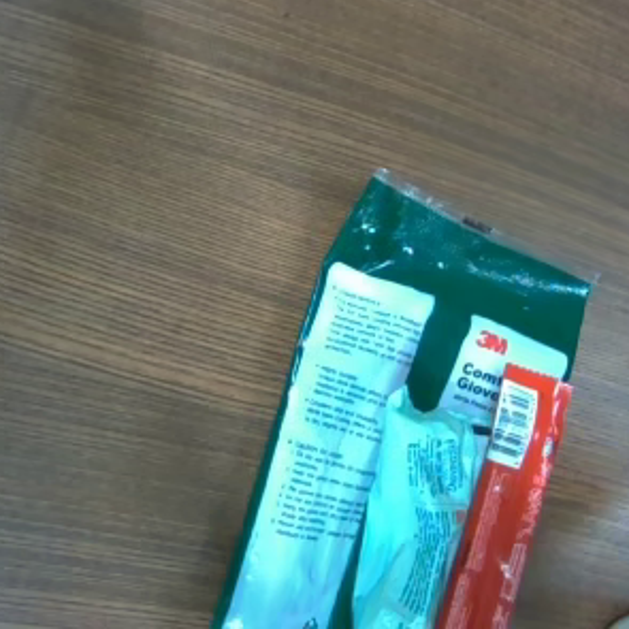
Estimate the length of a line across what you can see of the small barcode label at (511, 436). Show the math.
Actual span ≈ 3.1 cm
Endpoints: (505, 464), (523, 387)
Apparent span = sqrt((523 - 505)^2 + (464 - 387)^2) = 79 px
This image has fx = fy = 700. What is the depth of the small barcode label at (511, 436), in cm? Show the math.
Distance from the camera = focal length * actual span / apparent span = 700 * 3.1 / 79 = 27.5 cm
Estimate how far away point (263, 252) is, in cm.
30.6
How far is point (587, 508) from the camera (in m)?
0.344
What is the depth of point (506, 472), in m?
0.274
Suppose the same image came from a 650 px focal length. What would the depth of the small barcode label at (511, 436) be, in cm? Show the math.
Distance from the camera = focal length * actual span / apparent span = 650 * 3.1 / 79 = 25.5 cm
